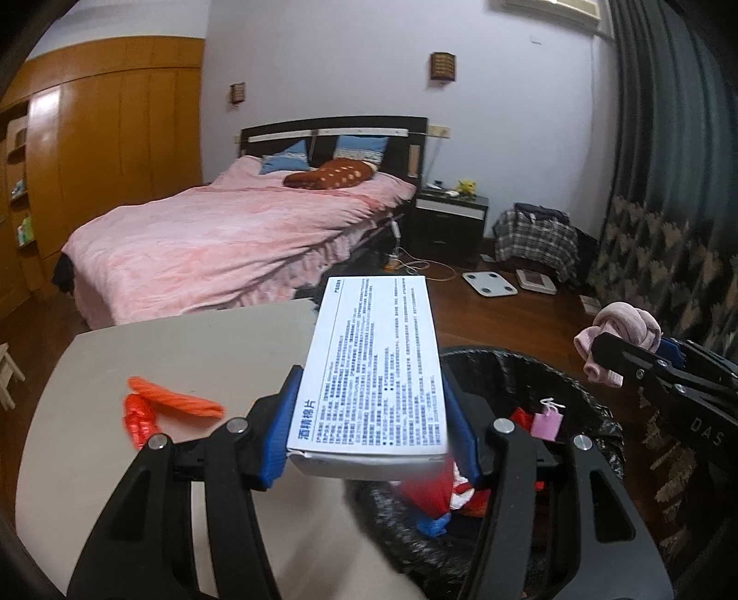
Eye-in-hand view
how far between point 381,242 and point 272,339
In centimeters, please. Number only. 130.1
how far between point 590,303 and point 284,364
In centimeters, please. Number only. 201.2
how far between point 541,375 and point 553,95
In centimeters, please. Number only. 218.8
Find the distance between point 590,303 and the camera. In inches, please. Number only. 60.7
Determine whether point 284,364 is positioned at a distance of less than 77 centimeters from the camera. yes
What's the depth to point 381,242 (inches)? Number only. 64.7
